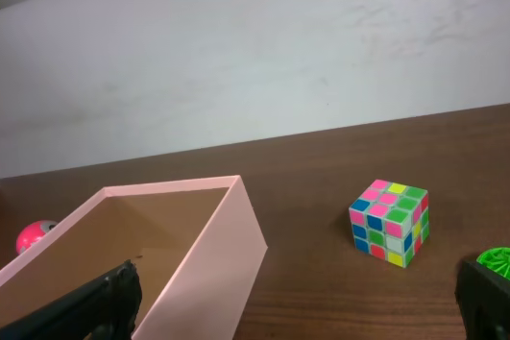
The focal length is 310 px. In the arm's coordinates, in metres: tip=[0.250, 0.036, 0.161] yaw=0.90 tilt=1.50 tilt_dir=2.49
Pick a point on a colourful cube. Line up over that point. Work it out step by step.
Colourful cube: pixel (391, 223)
Where the gripper would land: below the picture
Error right in the picture ~ 0.062 m
Error up in the picture ~ 0.152 m
Picture right, in the arm's axes = (cos(yaw), sin(yaw)) = (cos(0.90), sin(0.90)) = (0.622, 0.783)
Picture up, in the arm's axes = (-sin(yaw), cos(yaw)) = (-0.783, 0.622)
Move = error right * picture right + error up * picture up = 0.062 * (0.622, 0.783) + 0.152 * (-0.783, 0.622) = (-0.080, 0.143) m
Goal = tip + move = (0.250, 0.036) + (-0.080, 0.143) = (0.170, 0.179) m
Length of the move = sqrt((-0.080)**2 + 0.143**2) = 0.164 m
Lined up to begin with (within 0.02 m)? 0.164 >= 0.02, so no
